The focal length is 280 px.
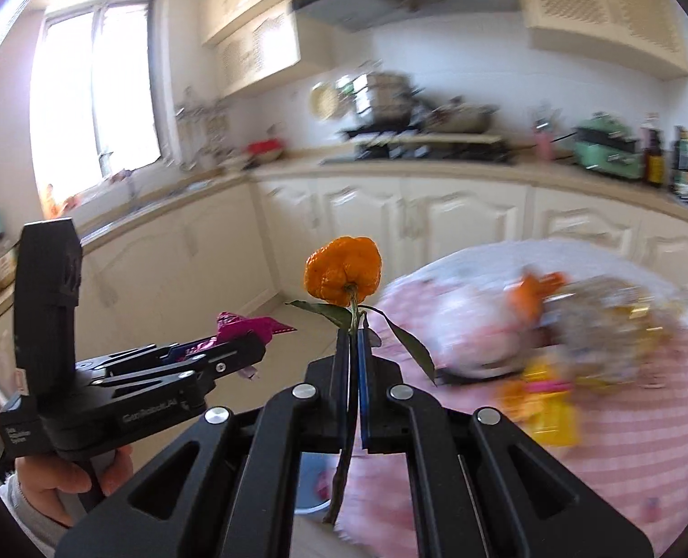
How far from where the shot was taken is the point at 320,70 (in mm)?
1295

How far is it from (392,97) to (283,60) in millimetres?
675

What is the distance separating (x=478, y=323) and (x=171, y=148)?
1.892 meters

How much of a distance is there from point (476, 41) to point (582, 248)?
3.764 ft

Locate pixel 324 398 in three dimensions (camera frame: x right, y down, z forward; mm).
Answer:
(-6, 37, 81)

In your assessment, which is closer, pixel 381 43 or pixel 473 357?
pixel 473 357

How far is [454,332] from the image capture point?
0.732 ft

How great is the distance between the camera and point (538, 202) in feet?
2.087

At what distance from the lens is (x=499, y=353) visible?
0.641 feet

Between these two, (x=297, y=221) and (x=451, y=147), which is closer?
(x=451, y=147)

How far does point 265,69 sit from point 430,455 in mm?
1732

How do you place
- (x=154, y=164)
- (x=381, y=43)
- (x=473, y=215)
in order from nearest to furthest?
1. (x=473, y=215)
2. (x=381, y=43)
3. (x=154, y=164)

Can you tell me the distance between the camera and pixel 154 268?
0.962 m

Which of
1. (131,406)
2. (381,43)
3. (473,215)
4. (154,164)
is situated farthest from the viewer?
(154,164)

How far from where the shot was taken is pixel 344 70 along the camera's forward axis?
1.271 m

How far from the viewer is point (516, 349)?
7.63 inches

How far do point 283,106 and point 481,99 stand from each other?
1.286m

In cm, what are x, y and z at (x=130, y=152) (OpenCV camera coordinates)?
(-132.2, -75.5, 120.8)

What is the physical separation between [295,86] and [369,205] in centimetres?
118.4

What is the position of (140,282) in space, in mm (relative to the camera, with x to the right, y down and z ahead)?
(-826, 24, 919)

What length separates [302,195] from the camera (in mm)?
1149

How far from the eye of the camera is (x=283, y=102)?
1602 mm

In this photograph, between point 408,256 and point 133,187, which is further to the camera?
point 133,187
